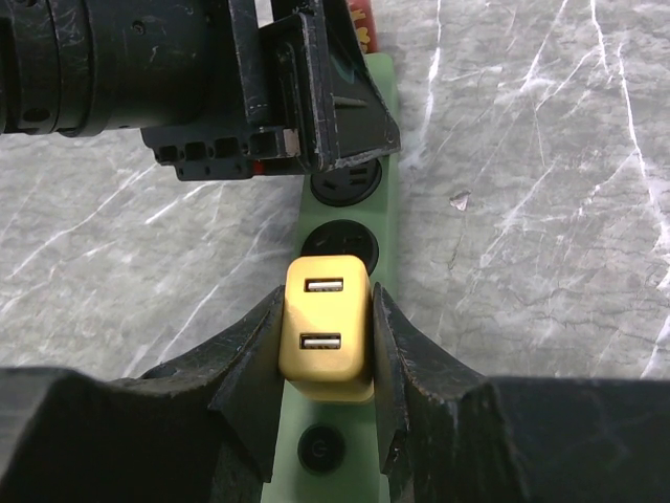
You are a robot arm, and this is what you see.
[INFO] depth reading for the yellow plug seen at 325,314 (inches): 4.8
[INFO] lens-to-spot at pixel 599,373 distance (inches): 6.0
[INFO] depth to the spot at pixel 634,276 (inches): 6.4
[INFO] sensor-to-spot at pixel 565,359 distance (inches): 6.1
[INFO] the spot at pixel 220,112 depth from viewpoint (inches): 5.3
[INFO] range to the spot at pixel 452,215 (inches): 7.6
[INFO] the yellow plug seen at 325,314 ↔ the spot at pixel 383,240 distance (inches): 2.1
[INFO] distance the spot at pixel 634,276 to the spot at pixel 452,215 (inches): 3.0
